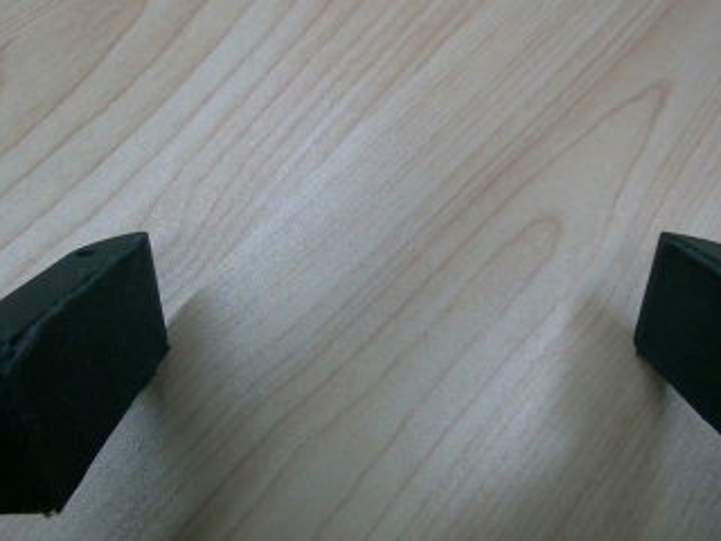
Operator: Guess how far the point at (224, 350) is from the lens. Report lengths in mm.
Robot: 100 mm
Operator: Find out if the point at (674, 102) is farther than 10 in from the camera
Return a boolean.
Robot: False
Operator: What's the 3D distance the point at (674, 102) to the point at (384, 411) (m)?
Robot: 0.108 m
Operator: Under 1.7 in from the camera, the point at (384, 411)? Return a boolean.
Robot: False
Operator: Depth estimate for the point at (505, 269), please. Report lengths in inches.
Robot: 4.2 in
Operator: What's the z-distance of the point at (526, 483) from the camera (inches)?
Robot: 3.6 in
